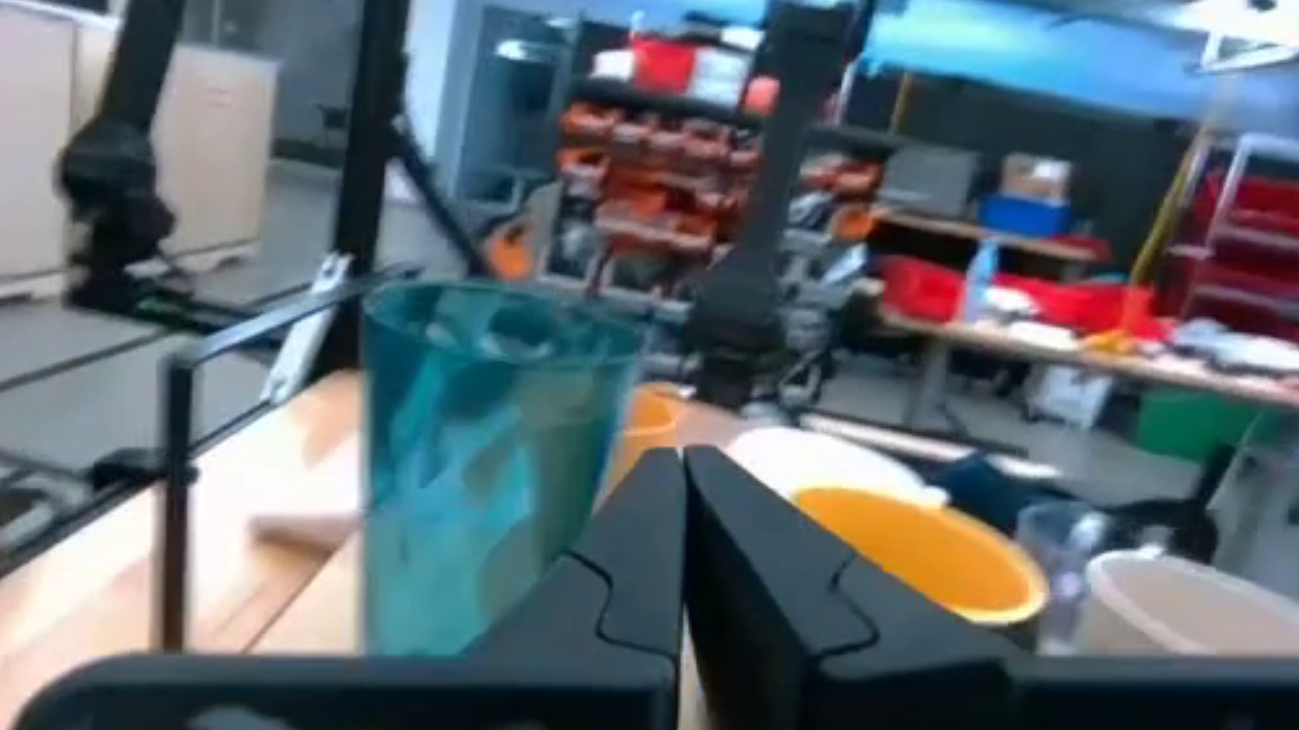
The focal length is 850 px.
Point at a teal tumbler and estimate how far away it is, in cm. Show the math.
Position in the image: (502, 463)
Opposite edges: (366, 466), (607, 469)
Apparent size = √((607 − 366)² + (469 − 466)²) = 241 px
Real size ≈ 7.2 cm
Depth = focal length × real size ÷ apparent size = 850 × 7.2 ÷ 241 = 25.4 cm
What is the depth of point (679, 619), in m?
0.064
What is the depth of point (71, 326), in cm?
325.2
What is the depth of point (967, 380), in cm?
430.7
